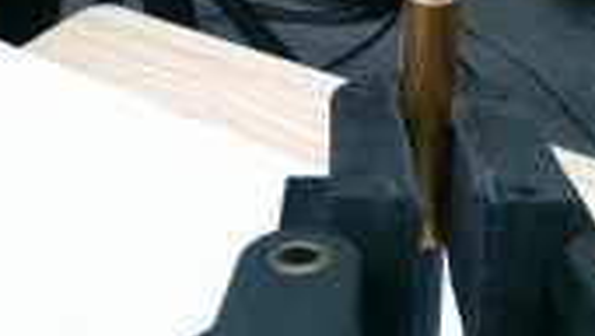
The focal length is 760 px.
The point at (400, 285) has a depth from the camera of 3.1 in.
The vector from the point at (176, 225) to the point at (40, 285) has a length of 2.9 in.
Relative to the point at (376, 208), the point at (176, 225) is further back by 13.6 in.
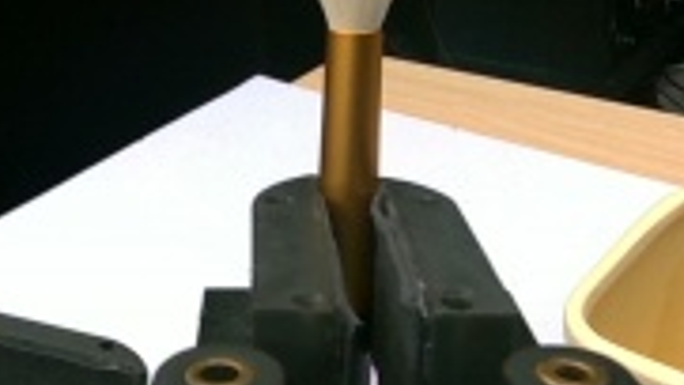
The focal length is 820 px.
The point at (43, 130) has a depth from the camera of 53.1 in.
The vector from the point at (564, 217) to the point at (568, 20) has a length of 53.7 in.
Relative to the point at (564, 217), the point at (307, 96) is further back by 7.3 in.
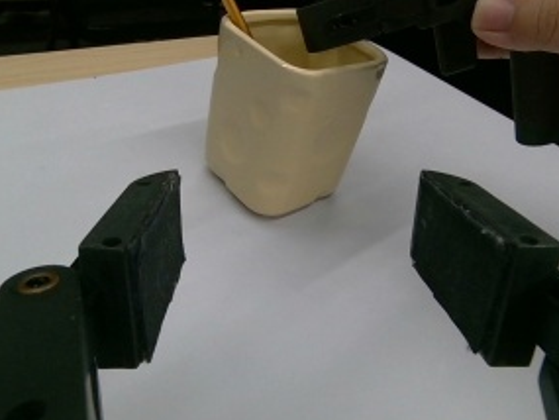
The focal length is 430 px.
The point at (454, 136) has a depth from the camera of 17.2 in.
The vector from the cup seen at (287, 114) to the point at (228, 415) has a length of 6.0 in.
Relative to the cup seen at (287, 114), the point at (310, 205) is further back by 3.1 in.
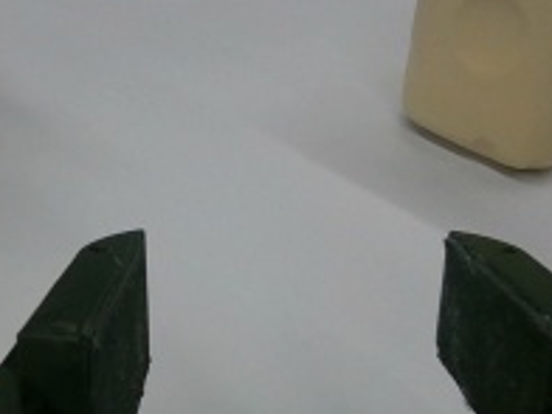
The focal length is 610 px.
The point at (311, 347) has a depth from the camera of 8.4 in.
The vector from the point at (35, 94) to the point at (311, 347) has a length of 8.7 in.
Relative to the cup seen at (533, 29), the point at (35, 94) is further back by 3.7 in.
